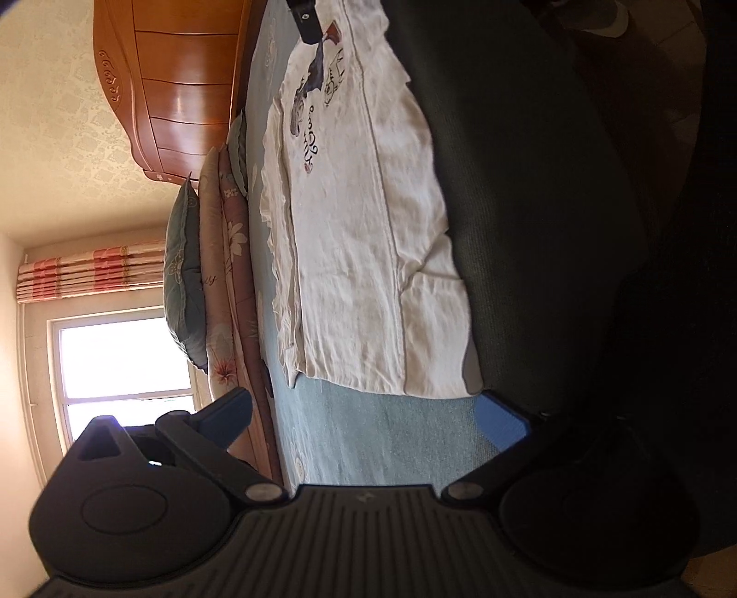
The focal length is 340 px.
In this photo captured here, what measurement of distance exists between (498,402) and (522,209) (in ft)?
0.247

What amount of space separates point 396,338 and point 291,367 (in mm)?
320

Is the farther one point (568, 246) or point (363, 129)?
point (363, 129)

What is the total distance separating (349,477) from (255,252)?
0.797 meters

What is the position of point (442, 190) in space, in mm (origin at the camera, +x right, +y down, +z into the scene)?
(38, -59, 158)

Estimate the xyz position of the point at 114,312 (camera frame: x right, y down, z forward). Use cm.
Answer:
(-204.3, 1.9, 226.7)

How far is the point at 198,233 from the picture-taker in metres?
1.158

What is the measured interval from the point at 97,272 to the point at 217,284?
1.903 m

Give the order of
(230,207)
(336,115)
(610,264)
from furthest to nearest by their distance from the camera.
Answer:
(230,207) → (336,115) → (610,264)

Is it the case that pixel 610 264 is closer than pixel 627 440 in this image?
No

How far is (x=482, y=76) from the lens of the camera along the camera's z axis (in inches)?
4.70

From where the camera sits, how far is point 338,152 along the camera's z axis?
27.3 cm

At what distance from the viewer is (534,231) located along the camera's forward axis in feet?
0.385

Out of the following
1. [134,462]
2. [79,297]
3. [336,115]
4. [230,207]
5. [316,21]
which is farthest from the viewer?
[79,297]

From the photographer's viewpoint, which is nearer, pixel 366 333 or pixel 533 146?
pixel 533 146

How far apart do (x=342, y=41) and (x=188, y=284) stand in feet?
3.349

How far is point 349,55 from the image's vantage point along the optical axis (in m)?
0.233

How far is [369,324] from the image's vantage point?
9.73 inches

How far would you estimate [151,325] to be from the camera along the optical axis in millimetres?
2447

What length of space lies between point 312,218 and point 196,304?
34.58 inches

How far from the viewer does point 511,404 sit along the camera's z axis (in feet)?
0.381

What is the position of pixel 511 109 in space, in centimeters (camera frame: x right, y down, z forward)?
(5.9, -8.2, 11.3)

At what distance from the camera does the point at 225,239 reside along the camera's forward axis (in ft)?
3.851
